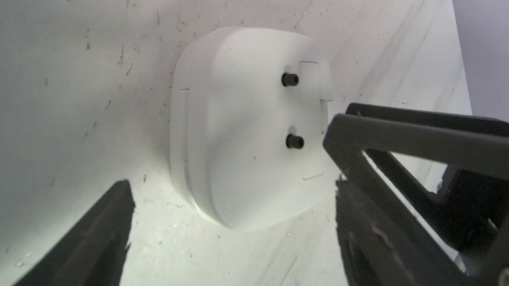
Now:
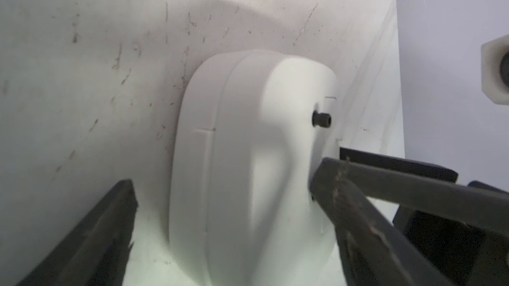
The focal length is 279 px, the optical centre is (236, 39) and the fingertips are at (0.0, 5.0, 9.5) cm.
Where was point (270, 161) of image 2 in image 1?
[227, 110]
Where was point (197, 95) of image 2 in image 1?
[179, 72]
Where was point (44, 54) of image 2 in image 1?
[68, 58]
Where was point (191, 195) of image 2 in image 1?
[178, 142]
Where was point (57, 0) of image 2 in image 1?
[73, 22]
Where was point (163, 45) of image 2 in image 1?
[158, 42]
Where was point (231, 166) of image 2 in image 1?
[196, 115]
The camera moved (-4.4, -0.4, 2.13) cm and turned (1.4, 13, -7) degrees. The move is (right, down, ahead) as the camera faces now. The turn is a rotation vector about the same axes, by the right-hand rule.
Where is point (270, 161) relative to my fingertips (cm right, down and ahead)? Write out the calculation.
Match in image 1: (227, 110)
Lens distortion: small
Without the rotation = (227, 110) rotated by (-1.4, -13, 7) degrees = (152, 114)
Disparity in x = 152 - 270 = -118 px
Pixels from centre = 152 - 236 = -84 px
Depth = (focal length * move right - pixels from centre * move ahead) / disparity = (279 * (-4.4) - (-84) * 2.13) / (-118) = (-1227.6 - (-178.92)) / (-118) = -1048.68 / (-118) = 8.9 cm
Right of the camera ~ 1.1 cm
Down from the camera ~ 3.6 cm
From the fingertips = (right, down, depth) - fingertips = (1.1, 3.6, 8.9) - (0.0, 5.0, 9.5) = (1.1, -1.4, -0.6) cm
Between the fingers? maybe
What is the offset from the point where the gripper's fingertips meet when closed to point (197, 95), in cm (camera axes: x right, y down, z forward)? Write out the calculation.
Match in image 1: (179, 72)
Lens distortion: small
Without the rotation = (179, 72) rotated by (-1.4, -13, 7) degrees = (104, 70)
Disparity in x = 104 - 197 = -93 px
Pixels from centre = 104 - 236 = -132 px
Depth = (focal length * move right - pixels from centre * move ahead) / disparity = (279 * (-4.4) - (-132) * 2.13) / (-93) = (-1227.6 - (-281.16)) / (-93) = -946.44 / (-93) = 10.2 cm
Right of the camera = (x - centre x) * depth / focal length = (197 - 236) * 10.2 / 279 = -1.4 cm
Down from the camera = (y - centre y) * depth / focal length = (95 - 39) * 10.2 / 279 = 2.0 cm
From the fingertips = (right, down, depth) - fingertips = (-1.4, 2.0, 10.2) - (0.0, 5.0, 9.5) = (-1.4, -3.0, 0.7) cm
Between the fingers? no
